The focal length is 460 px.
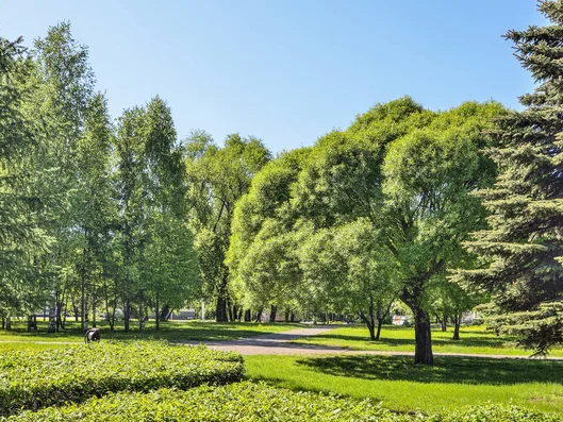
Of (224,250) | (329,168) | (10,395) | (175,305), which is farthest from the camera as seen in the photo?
(224,250)

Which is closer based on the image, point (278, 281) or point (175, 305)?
point (278, 281)

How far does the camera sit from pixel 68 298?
3827cm

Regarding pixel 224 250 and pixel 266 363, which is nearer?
pixel 266 363

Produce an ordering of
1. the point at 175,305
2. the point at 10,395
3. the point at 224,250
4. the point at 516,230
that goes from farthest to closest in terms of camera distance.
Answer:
the point at 224,250 > the point at 175,305 > the point at 516,230 > the point at 10,395

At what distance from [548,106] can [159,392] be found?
1311cm

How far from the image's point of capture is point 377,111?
77.0 feet

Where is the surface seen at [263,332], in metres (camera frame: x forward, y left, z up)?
(37.68, 1.46, -9.84)

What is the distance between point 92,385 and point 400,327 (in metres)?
55.8

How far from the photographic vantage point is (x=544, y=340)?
12347 mm

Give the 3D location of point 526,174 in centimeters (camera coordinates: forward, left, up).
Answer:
(1322, -708, 105)

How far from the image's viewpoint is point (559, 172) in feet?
42.6

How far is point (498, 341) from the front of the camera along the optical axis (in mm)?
35744

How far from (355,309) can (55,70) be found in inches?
967

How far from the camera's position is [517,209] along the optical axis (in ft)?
41.6

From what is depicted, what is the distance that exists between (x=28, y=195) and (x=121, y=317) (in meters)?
40.0

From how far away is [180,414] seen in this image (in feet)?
19.6

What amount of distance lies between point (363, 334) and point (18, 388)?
120 ft

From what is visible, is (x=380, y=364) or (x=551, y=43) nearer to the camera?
(x=551, y=43)

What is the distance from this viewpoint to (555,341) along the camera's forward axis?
485 inches

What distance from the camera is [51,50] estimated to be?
3055 centimetres

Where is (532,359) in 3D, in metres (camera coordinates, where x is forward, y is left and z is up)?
(22.50, -12.37, -7.34)

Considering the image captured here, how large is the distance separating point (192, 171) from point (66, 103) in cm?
1823
